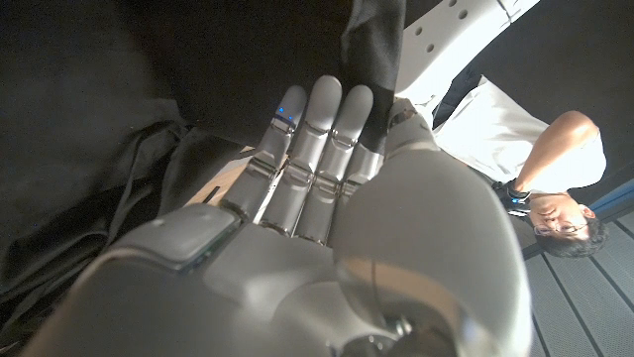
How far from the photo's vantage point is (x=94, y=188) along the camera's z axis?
26.4 centimetres

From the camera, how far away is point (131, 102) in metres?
0.233

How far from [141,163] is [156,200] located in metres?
0.051

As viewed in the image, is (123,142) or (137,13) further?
(123,142)

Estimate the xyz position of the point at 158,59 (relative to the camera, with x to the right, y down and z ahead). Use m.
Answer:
(-0.168, -0.120, 0.227)

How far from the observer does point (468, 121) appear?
0.945 meters

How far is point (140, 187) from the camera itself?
30.3 cm

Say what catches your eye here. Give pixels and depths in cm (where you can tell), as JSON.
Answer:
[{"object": "dark cloth", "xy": [118, 170], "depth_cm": 27.3}, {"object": "person", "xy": [555, 188]}]

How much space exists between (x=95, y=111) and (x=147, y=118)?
0.050 m

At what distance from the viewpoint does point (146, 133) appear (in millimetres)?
270

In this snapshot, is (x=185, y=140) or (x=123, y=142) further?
(x=185, y=140)

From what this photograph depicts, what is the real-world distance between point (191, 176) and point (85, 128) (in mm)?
131

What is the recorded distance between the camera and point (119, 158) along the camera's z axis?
26.4 cm

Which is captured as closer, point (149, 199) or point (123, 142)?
point (123, 142)

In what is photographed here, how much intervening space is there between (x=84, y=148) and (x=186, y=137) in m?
0.114

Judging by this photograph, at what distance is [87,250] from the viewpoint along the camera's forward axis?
0.262m

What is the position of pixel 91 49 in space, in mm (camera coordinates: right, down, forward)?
(-187, -103, 180)

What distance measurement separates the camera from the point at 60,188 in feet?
0.762
